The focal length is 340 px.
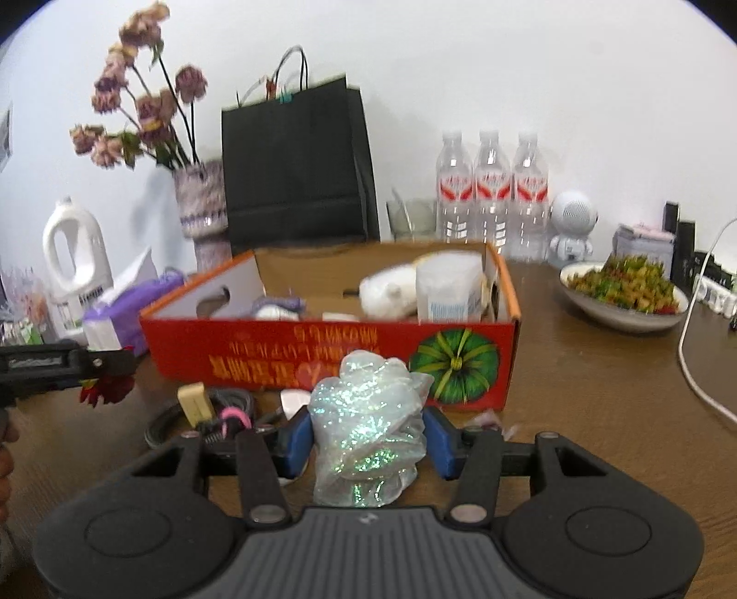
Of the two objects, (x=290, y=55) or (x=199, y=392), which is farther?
(x=290, y=55)

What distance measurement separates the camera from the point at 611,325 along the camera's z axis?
0.990 feet

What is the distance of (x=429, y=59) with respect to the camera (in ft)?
1.483

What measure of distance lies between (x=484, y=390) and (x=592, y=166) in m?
0.518

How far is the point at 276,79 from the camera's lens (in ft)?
1.624

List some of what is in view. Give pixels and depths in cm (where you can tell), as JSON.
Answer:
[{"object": "wooden table", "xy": [599, 392], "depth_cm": 22.6}, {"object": "coiled cable", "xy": [236, 398]}, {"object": "red cardboard box", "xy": [323, 355], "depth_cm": 23.6}, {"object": "glittery plastic wrap", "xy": [369, 424], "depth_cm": 11.7}]

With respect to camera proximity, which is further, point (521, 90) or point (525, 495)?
point (521, 90)

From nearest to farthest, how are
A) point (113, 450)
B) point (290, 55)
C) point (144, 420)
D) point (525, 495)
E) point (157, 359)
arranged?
point (525, 495)
point (113, 450)
point (144, 420)
point (157, 359)
point (290, 55)

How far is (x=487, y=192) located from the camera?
0.494 metres

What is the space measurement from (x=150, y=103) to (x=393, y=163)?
0.454m

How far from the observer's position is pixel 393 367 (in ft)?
0.453

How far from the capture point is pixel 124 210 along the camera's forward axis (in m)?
0.765

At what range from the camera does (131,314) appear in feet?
1.111

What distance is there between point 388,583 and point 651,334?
0.396 m

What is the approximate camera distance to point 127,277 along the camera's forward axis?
35.6 centimetres

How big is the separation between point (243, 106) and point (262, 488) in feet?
2.049

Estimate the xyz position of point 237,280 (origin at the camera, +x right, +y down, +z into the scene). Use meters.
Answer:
(-0.179, -0.069, 0.432)

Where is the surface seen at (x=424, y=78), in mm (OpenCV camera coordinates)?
(93, -441, 473)
